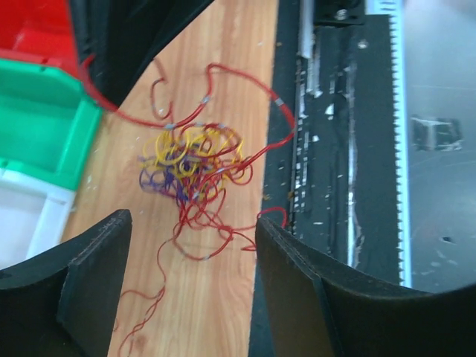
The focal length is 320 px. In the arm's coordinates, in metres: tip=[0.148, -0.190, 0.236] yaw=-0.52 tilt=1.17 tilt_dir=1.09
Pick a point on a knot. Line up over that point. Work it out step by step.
Knot: at (193, 159)
Spot straight below the gripper: (211, 256)
Error right in the image ~ -0.022 m
Error up in the image ~ 0.112 m
Image right, in the arm's axes = (cos(yaw), sin(yaw)) = (cos(-0.52), sin(-0.52)) = (0.868, -0.497)
Image up, in the arm's axes = (-sin(yaw), cos(yaw)) = (0.497, 0.868)
Move = error right * image right + error up * image up = -0.022 * (0.868, -0.497) + 0.112 * (0.497, 0.868) = (0.037, 0.108) m
New position = tip + move = (0.148, -0.190) + (0.037, 0.108) = (0.185, -0.082) m
Distance to move = sqrt(0.037**2 + 0.108**2) = 0.114 m
Lined up before moving (within 0.02 m)? 0.114 >= 0.02, so no
